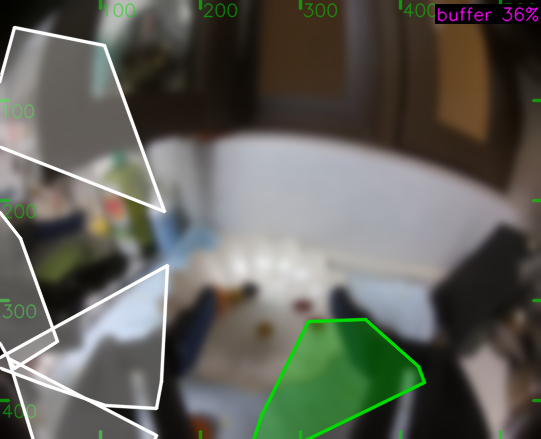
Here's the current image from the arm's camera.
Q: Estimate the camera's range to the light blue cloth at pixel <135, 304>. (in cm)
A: That's 30.6 cm.
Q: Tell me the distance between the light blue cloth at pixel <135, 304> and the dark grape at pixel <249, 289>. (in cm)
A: 21.9 cm or so.
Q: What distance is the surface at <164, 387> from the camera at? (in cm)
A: 4.5 cm or so.
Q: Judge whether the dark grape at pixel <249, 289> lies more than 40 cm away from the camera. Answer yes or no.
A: No
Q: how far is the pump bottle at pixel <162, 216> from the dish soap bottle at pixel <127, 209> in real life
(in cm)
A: Just about 8.0 cm.
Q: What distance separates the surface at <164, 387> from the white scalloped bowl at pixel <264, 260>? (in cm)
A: approx 34.7 cm
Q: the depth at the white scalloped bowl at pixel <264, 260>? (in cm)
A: The white scalloped bowl at pixel <264, 260> sits about 39.1 cm away.
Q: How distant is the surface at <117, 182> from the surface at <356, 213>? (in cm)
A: 45.4 cm
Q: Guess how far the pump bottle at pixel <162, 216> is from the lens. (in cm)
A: It's roughly 37.9 cm from the lens.
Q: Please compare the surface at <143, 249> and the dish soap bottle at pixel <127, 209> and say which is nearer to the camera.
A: the dish soap bottle at pixel <127, 209>
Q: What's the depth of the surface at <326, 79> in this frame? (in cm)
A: 35.7 cm from the camera.
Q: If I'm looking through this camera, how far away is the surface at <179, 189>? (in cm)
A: 41.6 cm, roughly.
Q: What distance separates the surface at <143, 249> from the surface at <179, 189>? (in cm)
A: Just about 15.8 cm.
